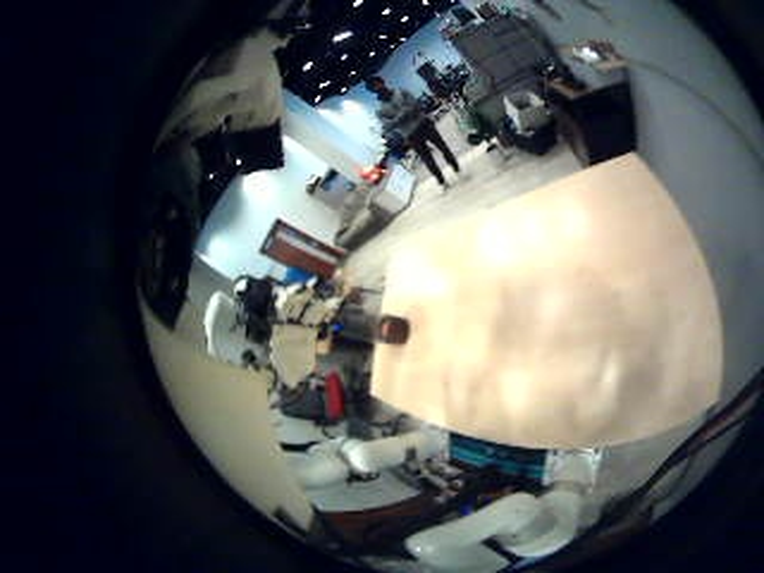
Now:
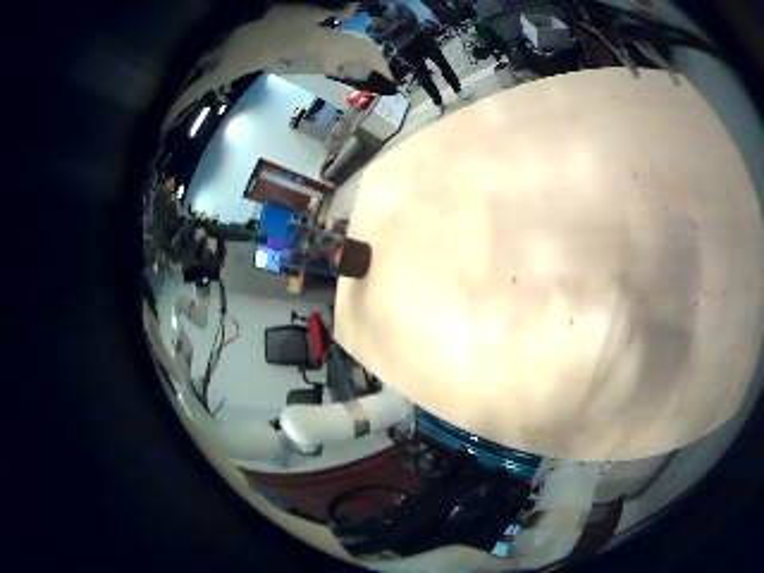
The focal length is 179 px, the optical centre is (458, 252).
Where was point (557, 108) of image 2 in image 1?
[531, 226]
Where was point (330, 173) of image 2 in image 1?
[345, 240]
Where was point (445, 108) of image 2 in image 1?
[448, 188]
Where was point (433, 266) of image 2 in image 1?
[460, 335]
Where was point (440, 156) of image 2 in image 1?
[457, 259]
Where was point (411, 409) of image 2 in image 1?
[447, 439]
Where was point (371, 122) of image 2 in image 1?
[383, 198]
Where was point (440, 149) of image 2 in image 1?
[457, 253]
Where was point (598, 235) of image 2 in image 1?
[553, 312]
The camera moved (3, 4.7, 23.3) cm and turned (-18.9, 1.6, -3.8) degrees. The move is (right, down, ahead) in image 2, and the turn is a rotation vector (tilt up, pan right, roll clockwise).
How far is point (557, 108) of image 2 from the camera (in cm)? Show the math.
Match in image 1: (531, 226)
Lens distortion: too large to triangulate
Depth ≈ 26.6 cm
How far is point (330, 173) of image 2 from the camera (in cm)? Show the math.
Match in image 1: (345, 240)
Lens distortion: too large to triangulate
Depth ≈ 292.5 cm
